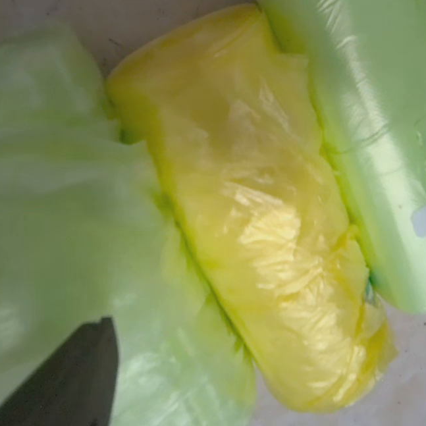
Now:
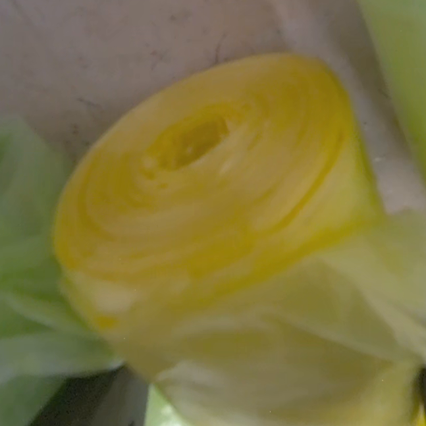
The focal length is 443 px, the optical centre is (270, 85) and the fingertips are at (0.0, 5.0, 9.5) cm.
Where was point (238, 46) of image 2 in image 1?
[209, 6]
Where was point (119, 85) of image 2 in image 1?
[136, 31]
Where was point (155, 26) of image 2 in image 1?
out of view
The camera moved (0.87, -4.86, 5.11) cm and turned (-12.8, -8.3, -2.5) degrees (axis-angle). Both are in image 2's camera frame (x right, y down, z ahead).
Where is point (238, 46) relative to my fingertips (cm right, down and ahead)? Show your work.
Same point in image 1: (209, 6)
Lens distortion: small
Corrected for the turn = (209, 6) rotated by (12.8, 8.3, 2.5) degrees = (278, -102)
Disparity in y = -102 - 46 = -148 px
Pixels from centre = -102 - 85 = -187 px
Depth = (focal length * move down - pixels from centre * move ahead) / disparity = (443 * (-4.86) - (-187) * 5.11) / (-148) = (-2152.98 - (-955.57)) / (-148) = -1197.41 / (-148) = 8.1 cm
Right of the camera = (x - centre x) * depth / focal length = (238 - 270) * 8.1 / 443 = -0.6 cm
Down from the camera = (y - centre y) * depth / focal length = (46 - 85) * 8.1 / 443 = -0.7 cm
From the fingertips = (right, down, depth) - fingertips = (-0.6, -0.7, 8.1) - (0.0, 5.0, 9.5) = (-0.6, -5.7, -1.4) cm
Is that point where the fingertips would close? no
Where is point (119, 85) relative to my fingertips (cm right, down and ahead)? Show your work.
Same point in image 1: (136, 31)
Lens distortion: small
Corrected for the turn = (136, 31) rotated by (12.8, 8.3, 2.5) degrees = (203, -75)
Disparity in y = -75 - 85 = -160 px
Pixels from centre = -75 - 85 = -160 px
Depth = (focal length * move down - pixels from centre * move ahead) / disparity = (443 * (-4.86) - (-160) * 5.11) / (-160) = (-2152.98 - (-817.6)) / (-160) = -1335.38 / (-160) = 8.3 cm
Right of the camera = (x - centre x) * depth / focal length = (119 - 270) * 8.3 / 443 = -2.8 cm
Down from the camera = (y - centre y) * depth / focal length = (85 - 85) * 8.3 / 443 = 0.0 cm
From the fingertips = (right, down, depth) - fingertips = (-2.8, 0.0, 8.3) - (0.0, 5.0, 9.5) = (-2.8, -5.0, -1.2) cm
Is that point where the fingertips would close? no
